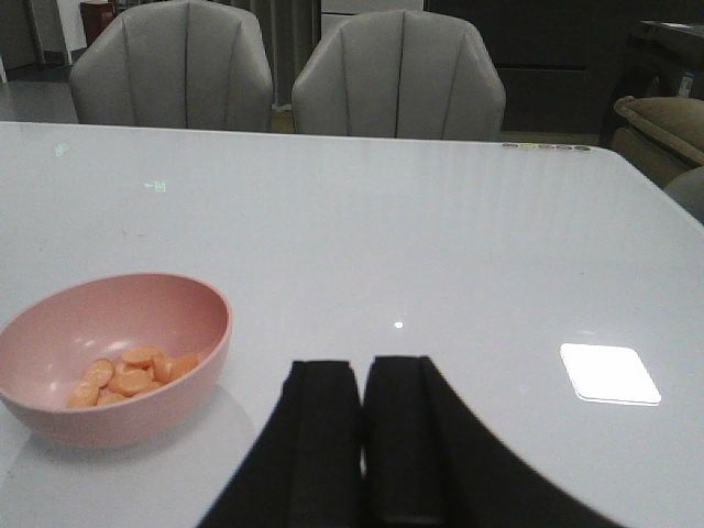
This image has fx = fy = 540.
Work out which of the spot at (119,75) and the spot at (532,233) is closer to the camera.
The spot at (532,233).
Judging by depth only, is the spot at (113,288) nearer to the viewer than the spot at (352,44)? Answer yes or no.
Yes.
Determine the distance from the spot at (113,288) to the spot at (206,363).
0.119 m.
